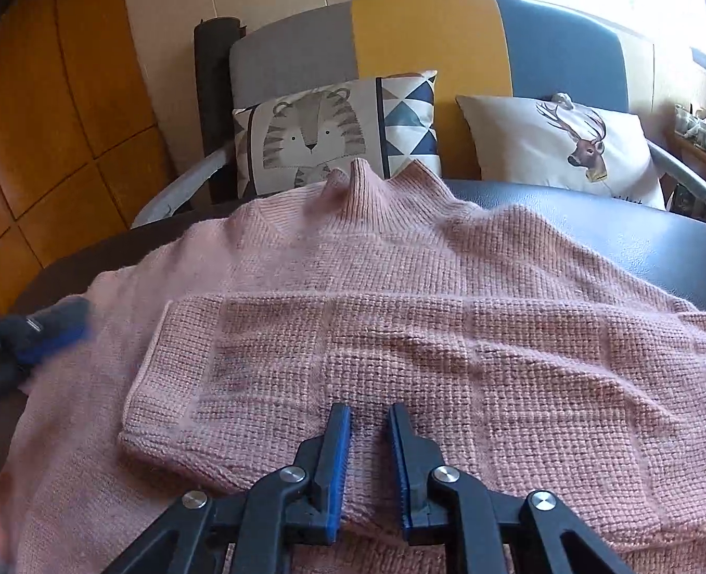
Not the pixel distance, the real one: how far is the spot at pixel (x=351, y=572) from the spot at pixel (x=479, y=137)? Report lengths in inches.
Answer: Estimated: 28.9 in.
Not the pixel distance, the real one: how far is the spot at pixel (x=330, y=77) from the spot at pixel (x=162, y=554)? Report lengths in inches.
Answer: Estimated: 34.8 in.
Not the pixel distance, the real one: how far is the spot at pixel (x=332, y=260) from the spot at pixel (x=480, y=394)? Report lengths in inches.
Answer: Estimated: 4.9 in.
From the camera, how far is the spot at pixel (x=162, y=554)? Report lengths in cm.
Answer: The depth is 4.3 cm.
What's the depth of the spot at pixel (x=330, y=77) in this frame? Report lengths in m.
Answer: Looks like 0.694 m.
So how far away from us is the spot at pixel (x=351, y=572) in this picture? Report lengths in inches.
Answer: Close to 2.9 in.
